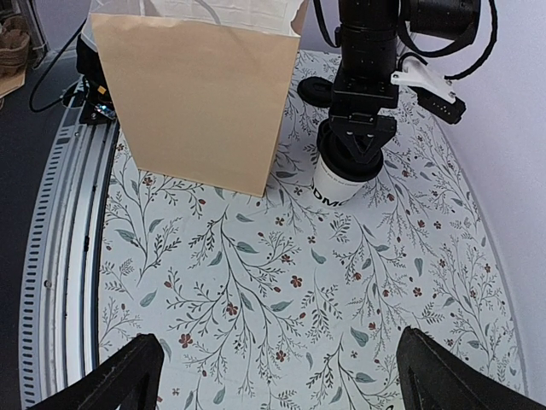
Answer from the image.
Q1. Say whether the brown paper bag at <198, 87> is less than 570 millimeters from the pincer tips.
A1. Yes.

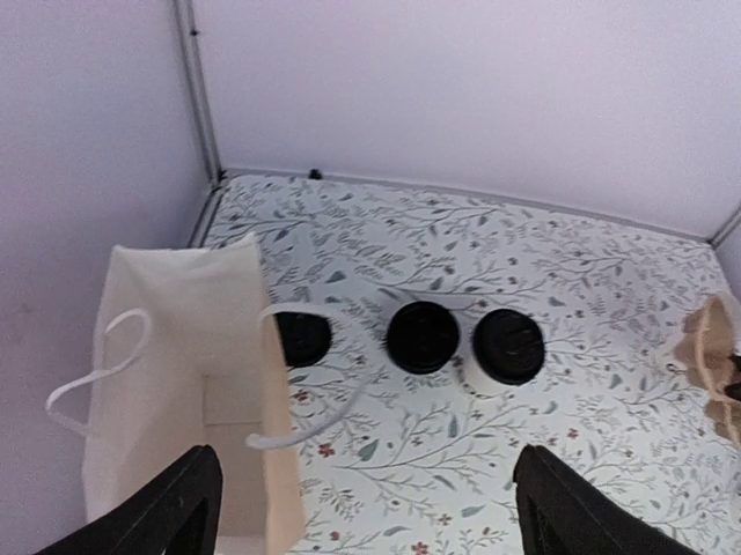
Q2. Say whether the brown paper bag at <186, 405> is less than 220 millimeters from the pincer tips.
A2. No.

